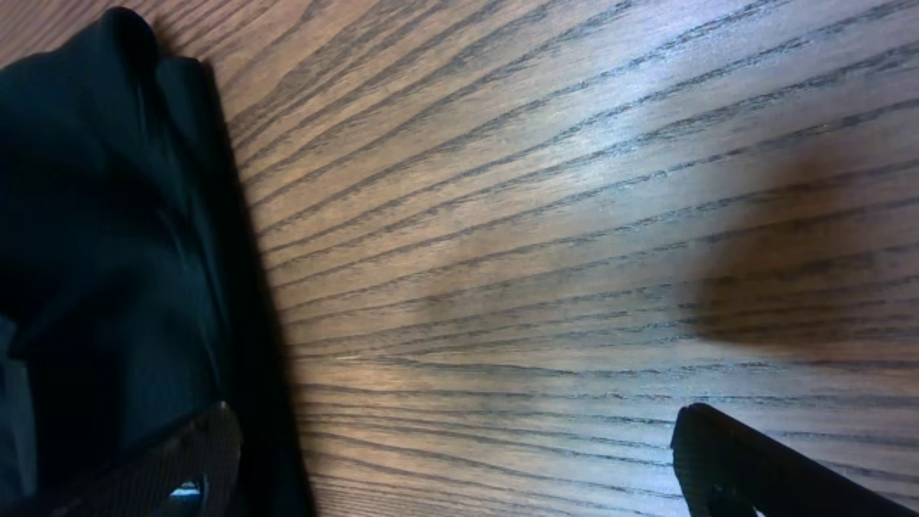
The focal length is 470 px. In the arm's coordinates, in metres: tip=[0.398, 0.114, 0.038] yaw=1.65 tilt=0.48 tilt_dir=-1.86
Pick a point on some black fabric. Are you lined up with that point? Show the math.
Black fabric: pixel (138, 335)
Going straight down, the gripper lands at: (527, 338)
Offset right in the image: about -0.180 m
Offset up in the image: about -0.033 m
Image right, in the arm's axes = (cos(yaw), sin(yaw)) = (cos(1.65), sin(1.65)) = (-0.079, 0.997)
Image up, in the arm's axes = (-sin(yaw), cos(yaw)) = (-0.997, -0.079)
Move = offset right * image right + offset up * image up = -0.180 * (-0.079, 0.997) + (-0.033) * (-0.997, -0.079) = (0.047, -0.177) m
Goal = tip + move = (0.398, 0.114) + (0.047, -0.177) = (0.445, -0.063) m
Length of the move = sqrt(0.047^2 + (-0.177)^2) = 0.183 m
Lined up (within 0.02 m)? 0.183 >= 0.02, so no
